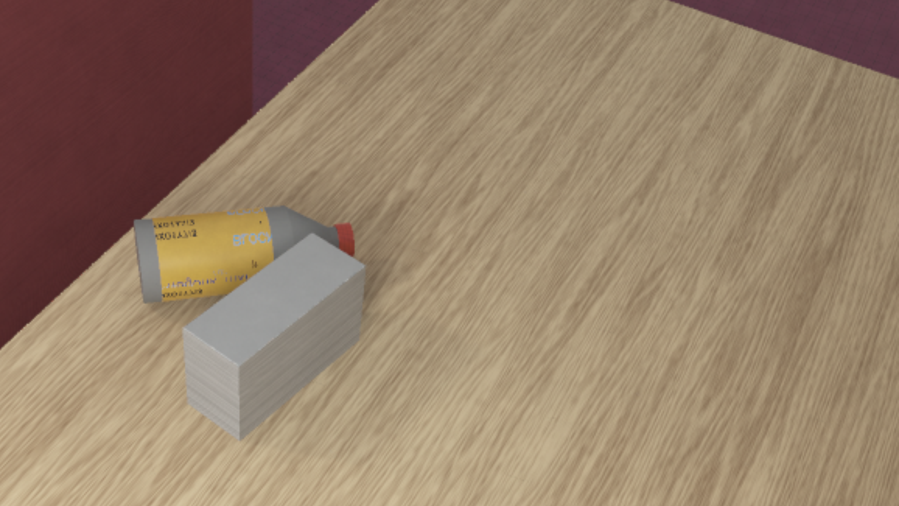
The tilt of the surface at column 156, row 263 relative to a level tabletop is 52°.
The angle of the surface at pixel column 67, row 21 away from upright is 0°.
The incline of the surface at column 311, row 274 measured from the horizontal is 0°.
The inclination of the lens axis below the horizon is 42°.
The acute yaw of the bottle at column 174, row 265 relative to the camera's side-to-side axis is 16°.
